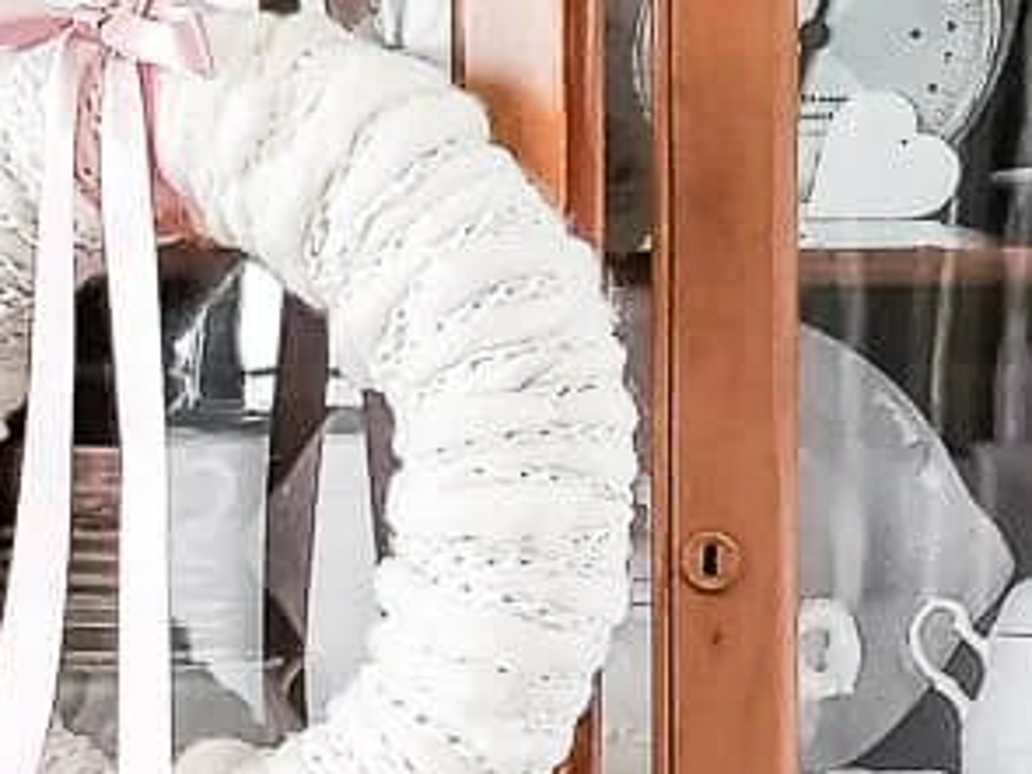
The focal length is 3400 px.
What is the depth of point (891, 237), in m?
1.51
